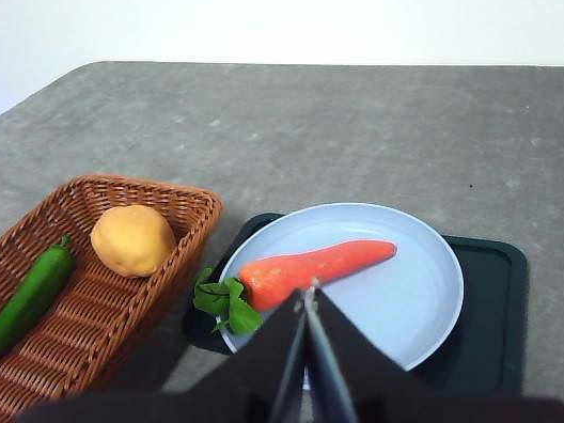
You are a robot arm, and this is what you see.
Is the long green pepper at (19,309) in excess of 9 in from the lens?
yes

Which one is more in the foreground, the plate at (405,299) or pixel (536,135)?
the plate at (405,299)

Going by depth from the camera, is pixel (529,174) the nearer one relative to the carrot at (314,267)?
no

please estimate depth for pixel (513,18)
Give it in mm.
roughly 636 mm

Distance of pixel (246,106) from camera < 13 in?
no

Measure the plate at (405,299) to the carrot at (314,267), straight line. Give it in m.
roughly 0.079 m

